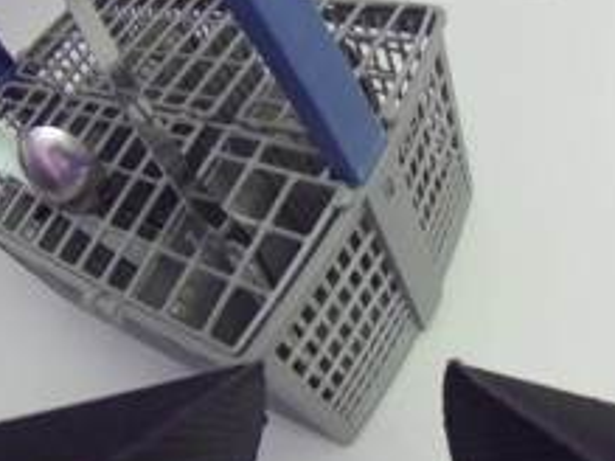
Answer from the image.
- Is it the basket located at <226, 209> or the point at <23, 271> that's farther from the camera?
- The point at <23, 271>.
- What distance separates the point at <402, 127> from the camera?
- 20.6 centimeters.
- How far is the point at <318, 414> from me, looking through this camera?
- 22.7 centimeters.
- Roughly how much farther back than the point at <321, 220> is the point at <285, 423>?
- 10.1 centimeters.
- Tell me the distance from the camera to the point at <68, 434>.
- 7.6 centimeters.
